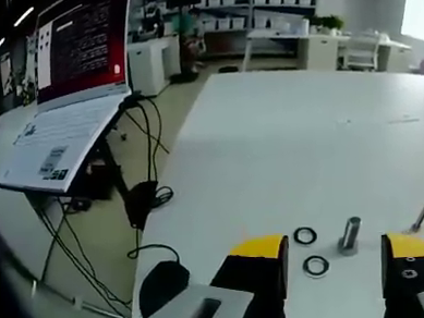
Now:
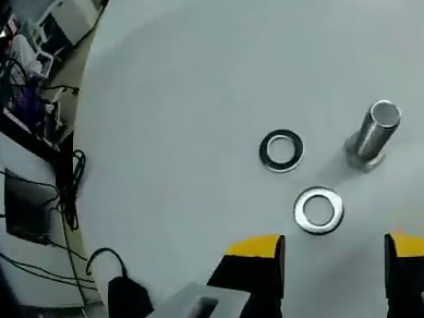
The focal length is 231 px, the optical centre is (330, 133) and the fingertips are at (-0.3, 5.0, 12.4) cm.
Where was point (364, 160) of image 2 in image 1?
[346, 249]
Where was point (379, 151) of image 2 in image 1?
[353, 244]
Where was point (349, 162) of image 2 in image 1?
[339, 249]
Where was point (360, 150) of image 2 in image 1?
[344, 243]
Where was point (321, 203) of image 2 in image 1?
[319, 264]
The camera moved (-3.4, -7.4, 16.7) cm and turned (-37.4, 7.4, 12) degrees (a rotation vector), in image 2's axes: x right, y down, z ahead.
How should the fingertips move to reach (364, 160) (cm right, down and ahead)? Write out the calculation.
In image 1: (346, 249)
Lens distortion: too large to triangulate
Depth ≈ 17.3 cm
Right of the camera = (x - centre x) × depth / focal length = (364 - 330) × 17.3 / 231 = 2.5 cm
Down from the camera = (y - centre y) × depth / focal length = (160 - 133) × 17.3 / 231 = 2.0 cm
From the fingertips = (right, down, depth) - fingertips = (2.5, 2.0, 17.3) - (-0.3, 5.0, 12.4) = (2.8, -3.0, 4.9) cm
Between the fingers? no
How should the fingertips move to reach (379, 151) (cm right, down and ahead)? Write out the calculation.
In image 1: (353, 244)
Lens distortion: too large to triangulate
Depth ≈ 15.9 cm
Right of the camera = (x - centre x) × depth / focal length = (379 - 330) × 15.9 / 231 = 3.4 cm
Down from the camera = (y - centre y) × depth / focal length = (151 - 133) × 15.9 / 231 = 1.2 cm
From the fingertips = (right, down, depth) - fingertips = (3.4, 1.2, 15.9) - (-0.3, 5.0, 12.4) = (3.7, -3.8, 3.5) cm
Between the fingers? no
